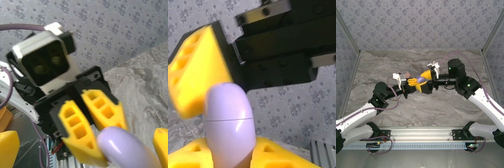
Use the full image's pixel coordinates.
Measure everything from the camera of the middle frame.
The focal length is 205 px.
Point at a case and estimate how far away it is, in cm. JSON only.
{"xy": [227, 133], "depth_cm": 7.6}
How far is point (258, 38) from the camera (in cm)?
15.3
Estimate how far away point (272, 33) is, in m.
0.15
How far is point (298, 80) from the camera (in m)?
0.15
